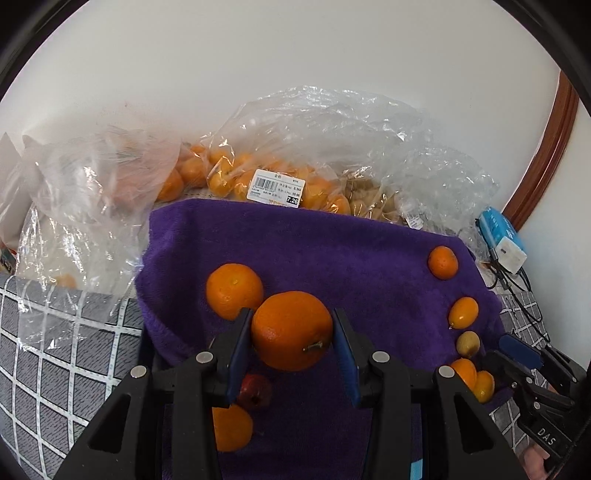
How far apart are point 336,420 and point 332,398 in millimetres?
16

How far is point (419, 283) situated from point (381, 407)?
0.199 m

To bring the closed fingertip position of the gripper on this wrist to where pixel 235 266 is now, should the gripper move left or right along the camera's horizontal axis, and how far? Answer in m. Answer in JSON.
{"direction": "left", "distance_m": 0.038}

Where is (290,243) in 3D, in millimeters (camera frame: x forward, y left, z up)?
(202, 1, 12)

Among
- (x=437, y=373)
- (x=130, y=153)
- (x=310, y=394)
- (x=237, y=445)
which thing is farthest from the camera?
(x=130, y=153)

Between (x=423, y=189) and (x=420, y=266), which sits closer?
(x=420, y=266)

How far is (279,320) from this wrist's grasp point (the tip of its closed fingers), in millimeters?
35

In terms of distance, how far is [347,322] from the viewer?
10.1cm

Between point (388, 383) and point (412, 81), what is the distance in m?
0.374

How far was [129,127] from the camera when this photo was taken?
0.779ft

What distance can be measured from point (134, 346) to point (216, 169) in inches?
7.66

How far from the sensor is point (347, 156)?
268mm

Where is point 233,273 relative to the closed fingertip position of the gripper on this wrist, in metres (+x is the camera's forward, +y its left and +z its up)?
(0.013, 0.038, 0.023)

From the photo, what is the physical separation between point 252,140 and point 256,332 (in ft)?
0.708

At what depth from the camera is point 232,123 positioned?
8.65 inches

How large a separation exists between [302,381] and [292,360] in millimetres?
53

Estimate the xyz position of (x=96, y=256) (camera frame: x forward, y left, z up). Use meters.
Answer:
(0.135, 0.160, 0.000)

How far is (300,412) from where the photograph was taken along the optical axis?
0.119 m

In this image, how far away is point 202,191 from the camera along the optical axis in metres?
0.245

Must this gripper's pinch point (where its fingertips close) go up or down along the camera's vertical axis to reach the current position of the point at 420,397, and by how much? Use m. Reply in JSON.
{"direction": "down", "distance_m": 0.017}

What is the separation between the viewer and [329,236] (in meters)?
0.209

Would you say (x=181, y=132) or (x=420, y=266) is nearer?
(x=420, y=266)

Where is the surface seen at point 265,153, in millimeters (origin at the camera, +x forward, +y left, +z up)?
(239, 31, 118)

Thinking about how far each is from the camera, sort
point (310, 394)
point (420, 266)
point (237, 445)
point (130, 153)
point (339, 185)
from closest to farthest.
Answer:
point (237, 445) → point (310, 394) → point (130, 153) → point (420, 266) → point (339, 185)

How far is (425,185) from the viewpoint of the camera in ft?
0.900

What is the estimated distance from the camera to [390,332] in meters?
0.172
